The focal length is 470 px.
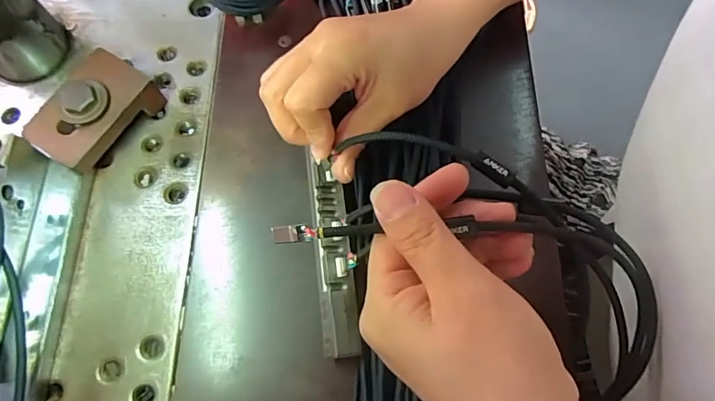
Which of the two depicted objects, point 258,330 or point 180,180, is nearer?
point 258,330

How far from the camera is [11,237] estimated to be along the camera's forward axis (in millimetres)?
268

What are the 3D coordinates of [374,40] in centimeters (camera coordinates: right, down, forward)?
(0.9, -8.3, 24.2)

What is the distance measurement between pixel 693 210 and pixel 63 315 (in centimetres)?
34.2

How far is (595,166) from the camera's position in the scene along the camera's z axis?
0.500 metres

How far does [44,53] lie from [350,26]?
23.6 centimetres

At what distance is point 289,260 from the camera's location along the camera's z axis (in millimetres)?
295

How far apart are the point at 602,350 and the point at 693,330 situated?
0.143 meters

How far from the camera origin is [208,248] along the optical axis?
0.967 feet

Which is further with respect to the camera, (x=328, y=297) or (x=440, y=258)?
(x=328, y=297)

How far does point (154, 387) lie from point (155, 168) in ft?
0.449

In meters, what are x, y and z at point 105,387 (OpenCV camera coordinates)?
(-0.142, 0.106, 0.266)

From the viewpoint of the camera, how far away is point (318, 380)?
10.65 inches

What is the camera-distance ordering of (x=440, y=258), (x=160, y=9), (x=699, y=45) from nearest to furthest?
1. (x=440, y=258)
2. (x=699, y=45)
3. (x=160, y=9)

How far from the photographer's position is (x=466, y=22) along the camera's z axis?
0.275m

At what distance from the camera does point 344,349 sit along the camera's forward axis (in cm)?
25.6

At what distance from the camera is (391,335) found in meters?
0.174

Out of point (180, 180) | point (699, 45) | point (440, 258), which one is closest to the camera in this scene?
point (440, 258)

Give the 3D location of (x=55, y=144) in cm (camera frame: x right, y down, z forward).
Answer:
(-18.6, -3.5, 29.0)

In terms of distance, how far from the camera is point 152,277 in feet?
0.942

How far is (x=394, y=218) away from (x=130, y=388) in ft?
0.632

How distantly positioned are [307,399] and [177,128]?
19.8 cm
